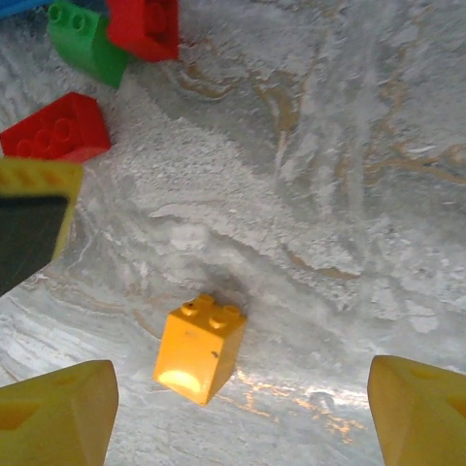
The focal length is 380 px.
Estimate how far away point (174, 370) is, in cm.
18.8
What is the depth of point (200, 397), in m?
0.184
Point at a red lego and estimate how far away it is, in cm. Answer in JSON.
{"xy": [144, 26], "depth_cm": 17.6}
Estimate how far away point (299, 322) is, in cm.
19.5
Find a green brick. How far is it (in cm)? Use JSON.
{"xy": [77, 29], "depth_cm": 19.1}
